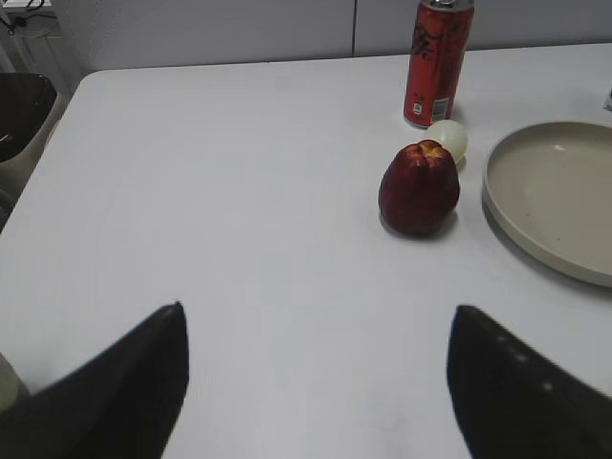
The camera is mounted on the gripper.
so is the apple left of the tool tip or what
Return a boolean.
false
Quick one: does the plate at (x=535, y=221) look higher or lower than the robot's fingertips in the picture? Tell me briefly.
In the picture, the plate at (x=535, y=221) appears higher than the robot's fingertips.
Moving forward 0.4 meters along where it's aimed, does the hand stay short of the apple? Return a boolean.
false
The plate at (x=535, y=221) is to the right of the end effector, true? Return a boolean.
true
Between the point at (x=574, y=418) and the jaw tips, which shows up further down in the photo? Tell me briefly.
The point at (x=574, y=418) is further down in the photo.
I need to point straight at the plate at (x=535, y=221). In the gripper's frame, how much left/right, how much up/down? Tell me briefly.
Go 0.216 meters right and 0.092 meters down.
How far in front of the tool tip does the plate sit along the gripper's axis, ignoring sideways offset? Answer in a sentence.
The approach-axis offset between the TCP and the plate is 0.328 meters.
